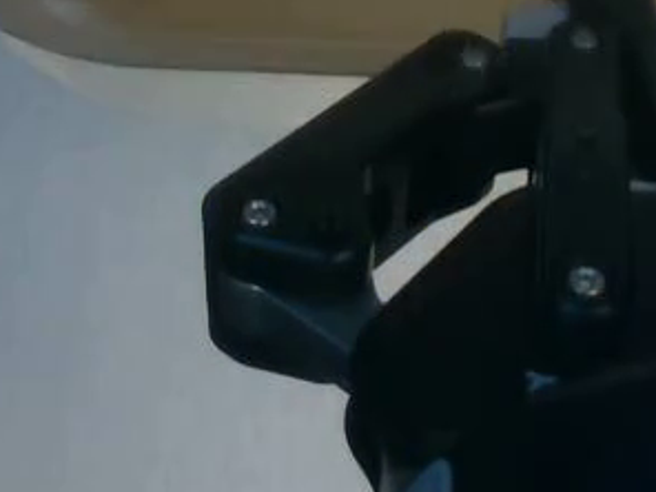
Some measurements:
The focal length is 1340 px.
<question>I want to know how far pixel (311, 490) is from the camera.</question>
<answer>59.1 cm or so.</answer>
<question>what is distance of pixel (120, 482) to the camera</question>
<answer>The camera is 59.1 cm from pixel (120, 482).</answer>
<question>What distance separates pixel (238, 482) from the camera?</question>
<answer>The camera is 59.0 cm from pixel (238, 482).</answer>
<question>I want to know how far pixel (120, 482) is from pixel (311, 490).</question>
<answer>roughly 8.2 cm</answer>
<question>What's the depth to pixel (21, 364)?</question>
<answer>57.1 cm from the camera.</answer>
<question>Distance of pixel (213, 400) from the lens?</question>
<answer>Pixel (213, 400) sits about 57.5 cm away.</answer>
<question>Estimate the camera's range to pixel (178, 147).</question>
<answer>Pixel (178, 147) sits about 53.6 cm away.</answer>
